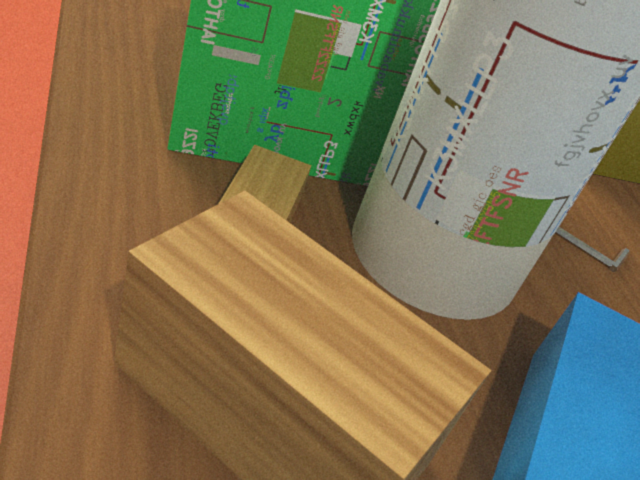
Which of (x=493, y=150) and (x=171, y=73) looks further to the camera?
(x=171, y=73)

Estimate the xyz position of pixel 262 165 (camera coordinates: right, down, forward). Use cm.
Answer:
(-2.4, -3.1, 29.7)

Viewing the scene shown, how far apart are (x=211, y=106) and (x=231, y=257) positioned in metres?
0.118

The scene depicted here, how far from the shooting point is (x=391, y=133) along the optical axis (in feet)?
0.906

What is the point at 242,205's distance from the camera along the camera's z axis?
225 millimetres

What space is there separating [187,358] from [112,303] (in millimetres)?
57

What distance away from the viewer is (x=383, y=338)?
0.649 feet

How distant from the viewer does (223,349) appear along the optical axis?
188mm

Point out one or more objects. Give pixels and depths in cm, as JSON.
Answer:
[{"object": "hex key", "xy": [593, 252], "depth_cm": 34.3}]

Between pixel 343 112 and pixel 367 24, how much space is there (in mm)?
41

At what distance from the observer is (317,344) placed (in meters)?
0.190

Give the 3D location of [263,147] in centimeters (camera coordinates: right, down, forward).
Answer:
(-2.5, -4.1, 32.0)

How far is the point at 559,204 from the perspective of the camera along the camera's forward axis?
0.256m

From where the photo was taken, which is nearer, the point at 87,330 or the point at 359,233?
the point at 87,330

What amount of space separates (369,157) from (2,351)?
1.062m

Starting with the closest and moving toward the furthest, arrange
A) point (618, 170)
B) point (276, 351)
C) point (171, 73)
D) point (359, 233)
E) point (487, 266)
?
point (276, 351)
point (487, 266)
point (359, 233)
point (171, 73)
point (618, 170)

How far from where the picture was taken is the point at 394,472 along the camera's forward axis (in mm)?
167

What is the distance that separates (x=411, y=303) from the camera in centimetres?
28.5
